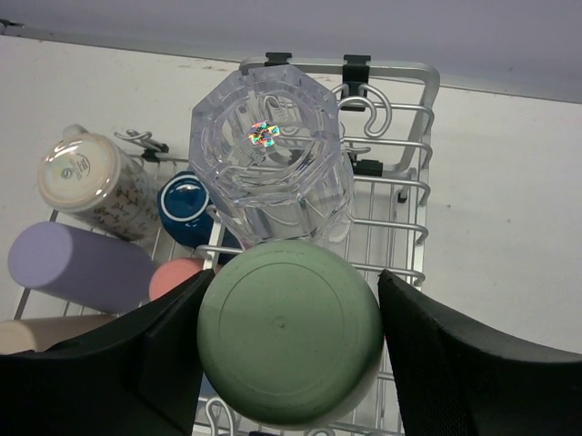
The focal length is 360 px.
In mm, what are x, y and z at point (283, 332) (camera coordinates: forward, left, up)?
(104, 4, -32)

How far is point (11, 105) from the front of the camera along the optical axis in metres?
0.59

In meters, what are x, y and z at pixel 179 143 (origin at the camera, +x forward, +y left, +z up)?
(0.533, 0.177, 0.119)

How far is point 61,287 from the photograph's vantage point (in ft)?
1.01

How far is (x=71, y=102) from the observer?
0.58 m

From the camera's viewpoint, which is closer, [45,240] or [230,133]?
[230,133]

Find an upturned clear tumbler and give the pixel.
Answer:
[274,154]

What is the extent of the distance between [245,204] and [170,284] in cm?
19.9

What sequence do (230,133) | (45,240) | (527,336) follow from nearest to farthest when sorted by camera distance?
1. (230,133)
2. (45,240)
3. (527,336)

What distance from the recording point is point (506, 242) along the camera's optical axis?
1.445 feet

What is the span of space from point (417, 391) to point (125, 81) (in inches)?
25.48

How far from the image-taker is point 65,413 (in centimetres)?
5.7

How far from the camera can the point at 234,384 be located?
3.99 inches

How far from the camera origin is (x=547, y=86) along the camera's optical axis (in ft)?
1.68

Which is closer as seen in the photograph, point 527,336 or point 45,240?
point 45,240

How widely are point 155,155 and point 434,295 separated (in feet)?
1.27

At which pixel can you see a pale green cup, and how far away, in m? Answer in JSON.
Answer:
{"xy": [289, 345], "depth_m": 0.103}

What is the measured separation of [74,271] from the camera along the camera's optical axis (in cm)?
30.9

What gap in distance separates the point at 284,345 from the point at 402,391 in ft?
0.13
